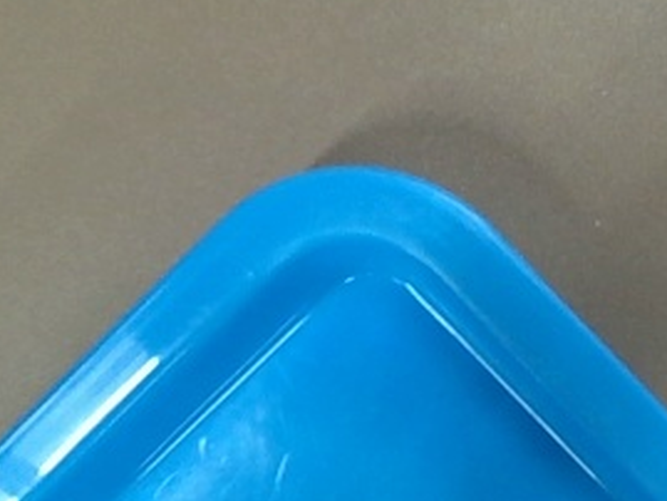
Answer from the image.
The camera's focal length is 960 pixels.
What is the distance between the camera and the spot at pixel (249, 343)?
~8.3 inches
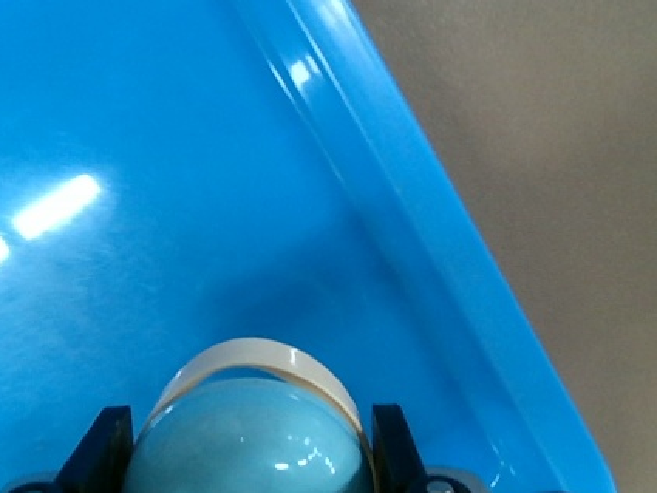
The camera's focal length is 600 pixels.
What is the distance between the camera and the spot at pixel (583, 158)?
~7.2 inches
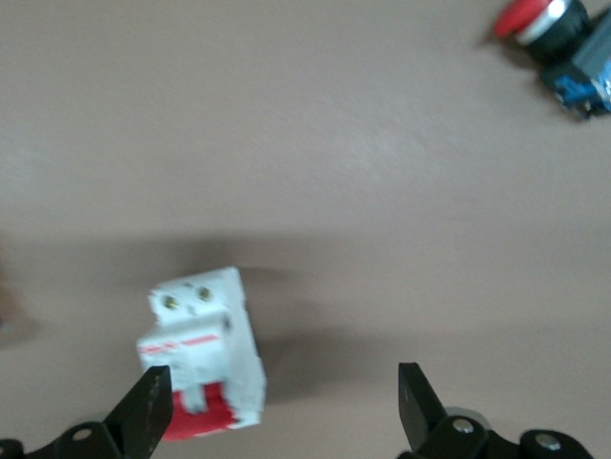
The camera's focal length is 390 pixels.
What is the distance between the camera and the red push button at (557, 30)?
~7.5 inches
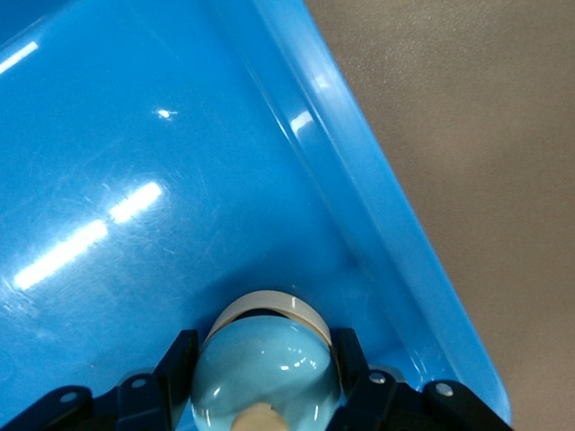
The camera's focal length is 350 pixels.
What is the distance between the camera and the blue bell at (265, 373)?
~4.7 inches
